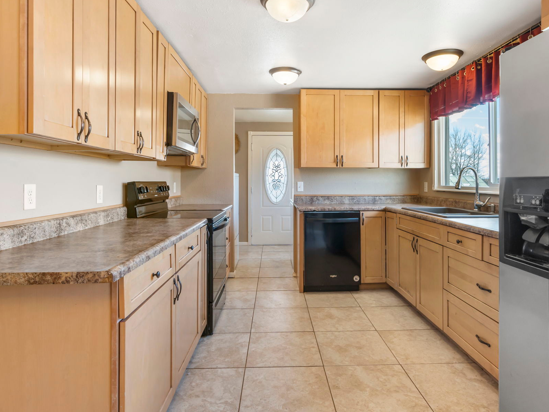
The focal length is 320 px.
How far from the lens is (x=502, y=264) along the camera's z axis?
1.28 m

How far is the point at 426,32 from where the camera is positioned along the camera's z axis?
2289 millimetres

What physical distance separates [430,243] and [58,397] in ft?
7.89

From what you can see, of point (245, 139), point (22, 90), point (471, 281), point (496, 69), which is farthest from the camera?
point (245, 139)

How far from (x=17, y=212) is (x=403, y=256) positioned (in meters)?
2.85

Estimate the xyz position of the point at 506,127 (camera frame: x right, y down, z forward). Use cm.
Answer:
(90, -31, 120)

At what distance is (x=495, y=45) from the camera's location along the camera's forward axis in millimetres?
2472

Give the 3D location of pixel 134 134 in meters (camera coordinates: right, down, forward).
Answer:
(-0.81, -0.41, 1.92)

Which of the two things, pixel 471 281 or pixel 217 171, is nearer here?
pixel 471 281

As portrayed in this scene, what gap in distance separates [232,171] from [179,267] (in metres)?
2.44

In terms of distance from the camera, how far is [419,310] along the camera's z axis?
271 cm

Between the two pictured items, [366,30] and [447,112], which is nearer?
[366,30]

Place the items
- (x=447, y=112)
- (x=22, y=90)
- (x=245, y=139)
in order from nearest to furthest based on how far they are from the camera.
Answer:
(x=22, y=90)
(x=447, y=112)
(x=245, y=139)

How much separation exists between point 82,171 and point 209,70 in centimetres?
172

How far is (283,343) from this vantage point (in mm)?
2339

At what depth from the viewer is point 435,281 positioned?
2428mm

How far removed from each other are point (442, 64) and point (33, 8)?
9.01 ft

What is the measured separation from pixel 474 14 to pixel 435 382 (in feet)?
7.56

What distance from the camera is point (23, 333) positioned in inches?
40.3

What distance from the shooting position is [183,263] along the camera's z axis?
1808 mm

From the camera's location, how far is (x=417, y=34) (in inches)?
91.1

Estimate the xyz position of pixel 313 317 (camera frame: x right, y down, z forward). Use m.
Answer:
(0.34, 0.95, 2.78)

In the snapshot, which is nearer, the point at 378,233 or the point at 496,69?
the point at 496,69
